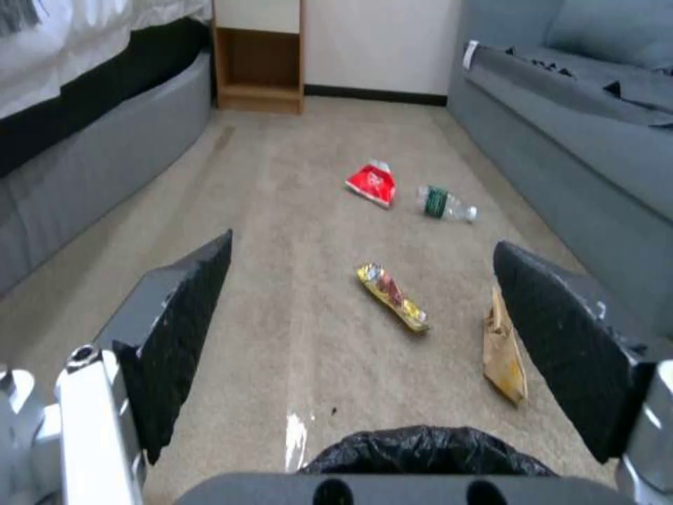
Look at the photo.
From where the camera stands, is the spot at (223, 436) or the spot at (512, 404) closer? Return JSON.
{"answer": "spot at (223, 436)"}
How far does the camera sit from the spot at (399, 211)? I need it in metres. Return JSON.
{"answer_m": 1.026}
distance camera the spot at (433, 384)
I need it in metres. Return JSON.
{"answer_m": 0.591}
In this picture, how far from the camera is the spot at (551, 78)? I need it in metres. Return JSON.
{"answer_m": 1.018}
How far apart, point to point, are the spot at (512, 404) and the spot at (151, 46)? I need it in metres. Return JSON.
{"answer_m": 1.178}
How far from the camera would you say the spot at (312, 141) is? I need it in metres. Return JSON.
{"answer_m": 1.391}
